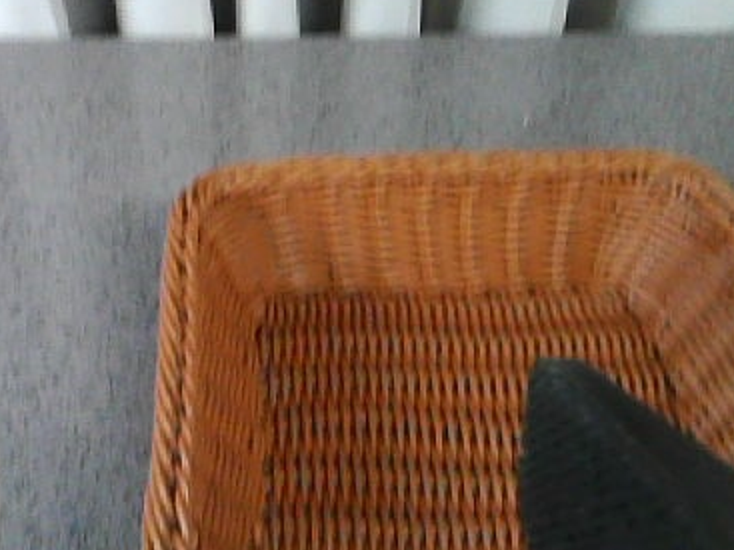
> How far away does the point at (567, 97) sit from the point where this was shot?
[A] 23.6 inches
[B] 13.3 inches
[A] 23.6 inches
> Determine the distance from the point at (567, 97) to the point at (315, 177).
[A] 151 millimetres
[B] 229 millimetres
[B] 229 millimetres
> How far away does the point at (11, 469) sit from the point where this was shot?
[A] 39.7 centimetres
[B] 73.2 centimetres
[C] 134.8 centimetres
[A] 39.7 centimetres
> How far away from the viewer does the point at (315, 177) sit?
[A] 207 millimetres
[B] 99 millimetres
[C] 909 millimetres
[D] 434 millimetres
[D] 434 millimetres
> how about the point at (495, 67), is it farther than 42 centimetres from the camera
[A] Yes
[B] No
[A] Yes
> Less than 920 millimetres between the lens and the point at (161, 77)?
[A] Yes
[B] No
[A] Yes
